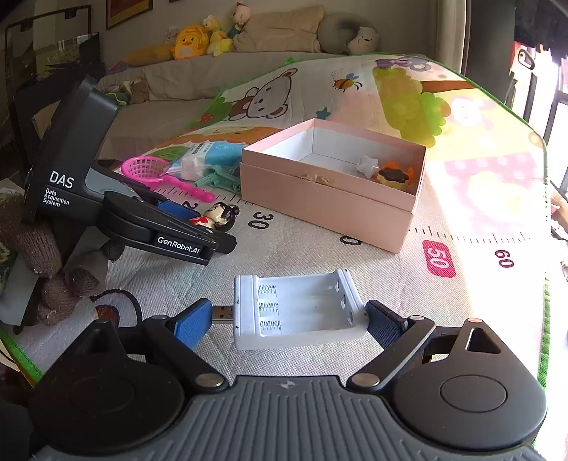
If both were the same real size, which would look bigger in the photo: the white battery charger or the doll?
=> the white battery charger
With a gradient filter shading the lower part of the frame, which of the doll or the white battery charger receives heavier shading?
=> the white battery charger
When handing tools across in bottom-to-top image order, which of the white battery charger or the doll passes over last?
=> the doll
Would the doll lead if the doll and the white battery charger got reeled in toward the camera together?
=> no
